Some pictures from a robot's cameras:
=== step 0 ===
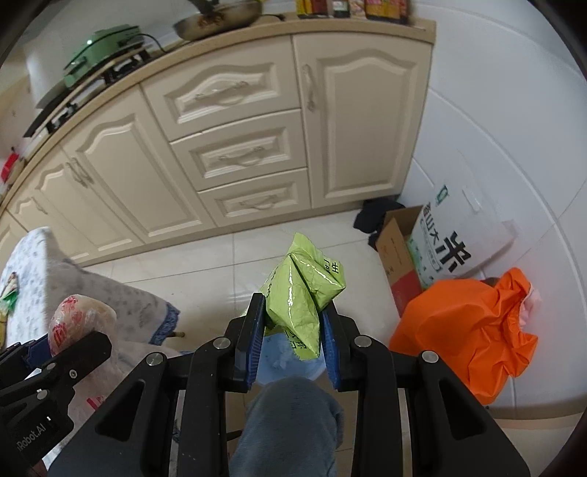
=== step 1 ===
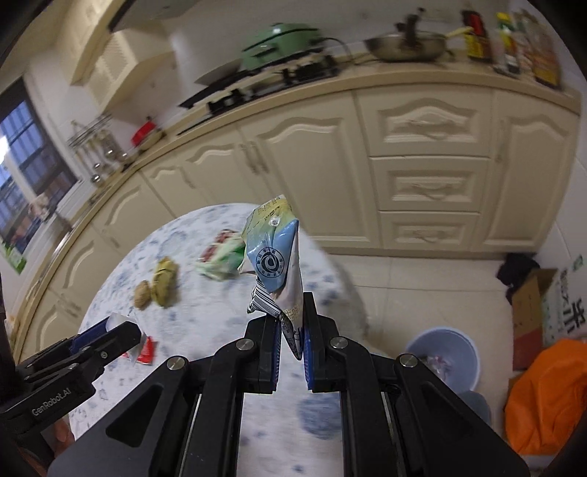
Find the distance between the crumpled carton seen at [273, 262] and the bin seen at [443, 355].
30.4 in
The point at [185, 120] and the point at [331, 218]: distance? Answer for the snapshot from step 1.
51.7 in
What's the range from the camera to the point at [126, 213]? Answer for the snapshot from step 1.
41.5 in
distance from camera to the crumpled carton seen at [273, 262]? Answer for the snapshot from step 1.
3.7 in
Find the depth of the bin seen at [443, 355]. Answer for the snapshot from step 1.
21.3 in
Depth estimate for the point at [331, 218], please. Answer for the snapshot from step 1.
35.5 in
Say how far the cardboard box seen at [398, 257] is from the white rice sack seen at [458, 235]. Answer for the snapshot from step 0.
10.6 in
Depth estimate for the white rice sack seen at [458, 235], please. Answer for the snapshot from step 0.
16.3 in
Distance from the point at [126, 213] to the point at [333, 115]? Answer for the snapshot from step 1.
46.7 in
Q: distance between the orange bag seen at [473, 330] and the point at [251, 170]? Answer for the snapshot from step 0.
29.5 in
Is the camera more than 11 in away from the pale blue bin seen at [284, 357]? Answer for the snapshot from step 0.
yes
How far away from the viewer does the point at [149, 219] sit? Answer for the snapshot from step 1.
47.2 in
